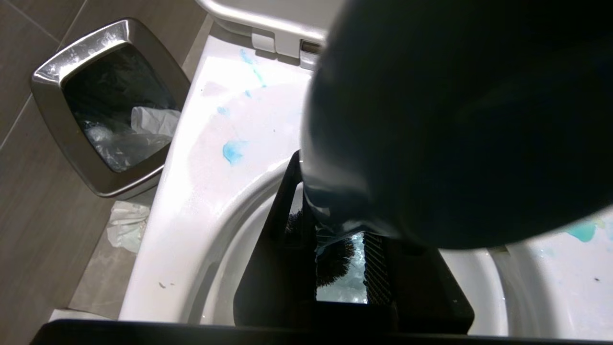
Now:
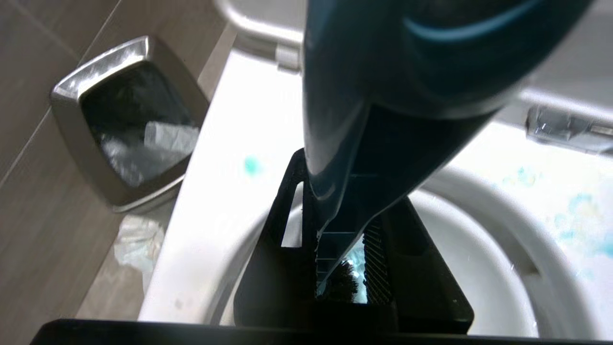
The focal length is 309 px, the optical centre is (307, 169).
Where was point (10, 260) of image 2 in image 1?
[3, 245]
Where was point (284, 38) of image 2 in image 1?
[258, 23]
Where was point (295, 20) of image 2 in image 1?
[268, 7]
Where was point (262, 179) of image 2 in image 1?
[241, 165]
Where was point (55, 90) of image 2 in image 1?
[36, 74]
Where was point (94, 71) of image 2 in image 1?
[74, 55]
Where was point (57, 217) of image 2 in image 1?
[47, 202]
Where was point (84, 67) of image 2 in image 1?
[64, 51]
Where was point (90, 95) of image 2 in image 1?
[72, 79]
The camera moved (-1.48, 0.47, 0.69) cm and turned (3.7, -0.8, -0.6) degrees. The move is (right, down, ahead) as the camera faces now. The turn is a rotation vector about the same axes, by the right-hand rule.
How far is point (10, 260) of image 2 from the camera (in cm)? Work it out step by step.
Match in image 1: (3, 245)
Lens distortion: small
With the camera's turn undone = (3, 245) rotated by (-3.7, 0.8, 0.6) degrees = (5, 262)
Disparity in x = 5 − 10 = -5 px, too small to triangulate
Depth ≈ 45.8 cm
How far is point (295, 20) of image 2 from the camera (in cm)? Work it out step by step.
Match in image 1: (268, 7)
Lens distortion: small
With the camera's turn undone = (268, 7) rotated by (-3.7, 0.8, 0.6) degrees = (275, 32)
Disparity in x = 275 − 295 = -20 px
Pixels from centre = 275 − 307 = -32 px
Depth = (focal length × move right − pixels from centre × move ahead) / disparity = (309 × (-1.48) − (-32) × 0.69) / (-20) = (-457.32 − (-22.08)) / (-20) = -435.24 / (-20) = 21.8 cm
